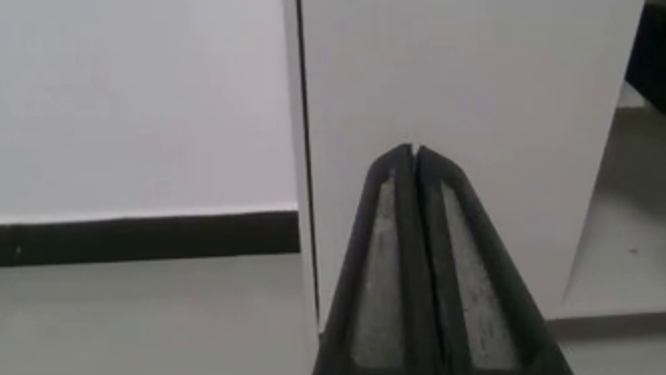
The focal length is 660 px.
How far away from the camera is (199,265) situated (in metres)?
0.872

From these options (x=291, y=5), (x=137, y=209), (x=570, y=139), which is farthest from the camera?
(x=137, y=209)

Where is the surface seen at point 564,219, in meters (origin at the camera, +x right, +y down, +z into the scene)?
(0.197, 0.027, 0.553)

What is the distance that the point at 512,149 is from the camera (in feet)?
1.649

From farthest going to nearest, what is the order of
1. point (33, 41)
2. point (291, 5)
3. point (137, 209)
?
point (137, 209) > point (33, 41) > point (291, 5)

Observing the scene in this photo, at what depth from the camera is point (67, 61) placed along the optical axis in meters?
0.724

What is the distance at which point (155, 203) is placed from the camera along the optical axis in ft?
2.745

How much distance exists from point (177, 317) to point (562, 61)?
55.4 cm

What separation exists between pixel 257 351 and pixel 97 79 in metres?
0.356

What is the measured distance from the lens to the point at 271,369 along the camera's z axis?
754 millimetres

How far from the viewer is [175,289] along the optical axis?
0.843m

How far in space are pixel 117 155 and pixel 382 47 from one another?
18.12 inches

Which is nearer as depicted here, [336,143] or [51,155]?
[336,143]

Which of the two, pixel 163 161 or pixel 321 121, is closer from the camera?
pixel 321 121

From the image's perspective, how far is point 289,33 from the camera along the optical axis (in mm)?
420

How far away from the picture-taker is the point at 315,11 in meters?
0.419

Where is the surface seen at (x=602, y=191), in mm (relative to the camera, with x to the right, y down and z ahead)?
(321, 5, 770)

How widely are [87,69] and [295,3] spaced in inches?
15.81

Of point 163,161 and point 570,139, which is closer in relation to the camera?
point 570,139

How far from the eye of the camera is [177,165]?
31.84 inches

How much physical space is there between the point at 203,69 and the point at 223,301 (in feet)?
0.942

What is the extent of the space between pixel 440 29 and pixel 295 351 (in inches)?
18.12

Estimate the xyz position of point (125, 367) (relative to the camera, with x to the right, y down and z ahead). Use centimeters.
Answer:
(-23.6, 20.6, 76.1)
